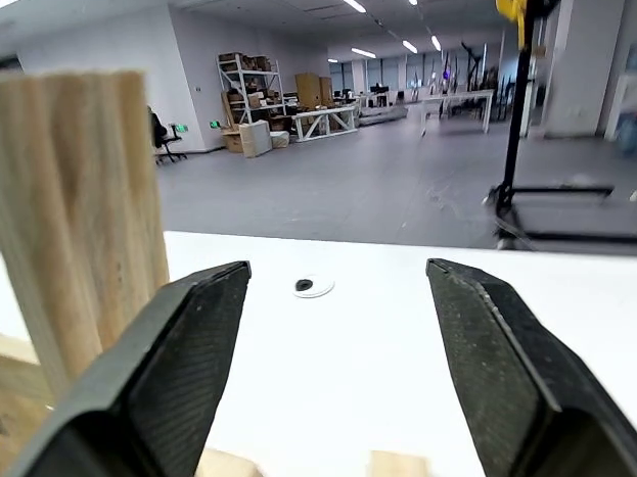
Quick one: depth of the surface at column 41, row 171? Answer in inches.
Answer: 2.8 in
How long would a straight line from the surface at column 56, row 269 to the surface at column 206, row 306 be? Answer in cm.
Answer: 3.9 cm
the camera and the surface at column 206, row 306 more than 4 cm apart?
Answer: yep
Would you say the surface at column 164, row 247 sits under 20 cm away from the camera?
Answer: yep
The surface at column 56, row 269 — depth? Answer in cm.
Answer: 7.8 cm
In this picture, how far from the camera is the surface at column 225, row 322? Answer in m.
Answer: 0.084 m
